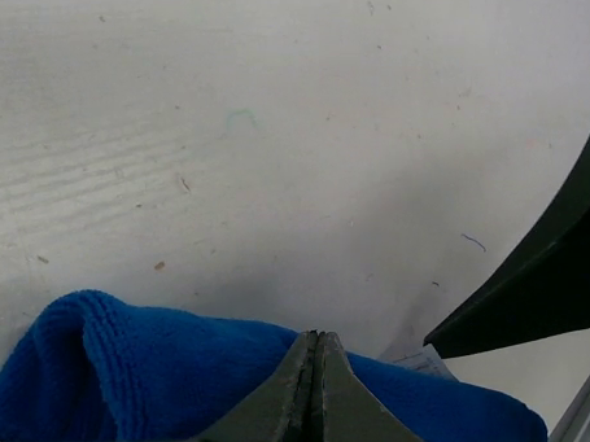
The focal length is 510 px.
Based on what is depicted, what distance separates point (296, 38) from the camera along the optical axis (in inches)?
8.69

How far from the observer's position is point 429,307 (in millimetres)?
242

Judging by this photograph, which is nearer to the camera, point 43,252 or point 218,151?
point 43,252

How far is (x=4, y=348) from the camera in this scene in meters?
0.136

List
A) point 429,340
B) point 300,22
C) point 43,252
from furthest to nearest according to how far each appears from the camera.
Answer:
point 300,22, point 429,340, point 43,252

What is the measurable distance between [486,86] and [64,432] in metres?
0.292

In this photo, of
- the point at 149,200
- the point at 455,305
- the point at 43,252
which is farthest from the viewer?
the point at 455,305

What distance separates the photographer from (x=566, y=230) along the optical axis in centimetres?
15.1

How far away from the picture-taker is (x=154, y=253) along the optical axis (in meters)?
0.166

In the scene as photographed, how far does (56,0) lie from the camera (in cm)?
16.4

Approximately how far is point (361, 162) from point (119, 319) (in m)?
0.136

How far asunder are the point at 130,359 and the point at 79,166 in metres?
0.065

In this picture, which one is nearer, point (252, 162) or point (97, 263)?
point (97, 263)

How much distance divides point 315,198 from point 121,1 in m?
0.096

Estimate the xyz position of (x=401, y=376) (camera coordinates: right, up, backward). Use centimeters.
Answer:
(3.4, -5.0, -15.8)

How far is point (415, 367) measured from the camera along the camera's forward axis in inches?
8.77

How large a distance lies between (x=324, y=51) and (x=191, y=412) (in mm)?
167

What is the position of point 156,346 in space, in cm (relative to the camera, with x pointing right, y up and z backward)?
(-3.4, -3.1, -12.7)

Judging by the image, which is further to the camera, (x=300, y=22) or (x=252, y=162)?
(x=300, y=22)

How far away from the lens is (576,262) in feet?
0.523

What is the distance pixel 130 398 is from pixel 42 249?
54 mm

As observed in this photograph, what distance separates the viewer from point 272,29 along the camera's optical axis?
214 millimetres

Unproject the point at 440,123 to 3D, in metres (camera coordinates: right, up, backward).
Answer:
(0.080, 0.053, -0.275)
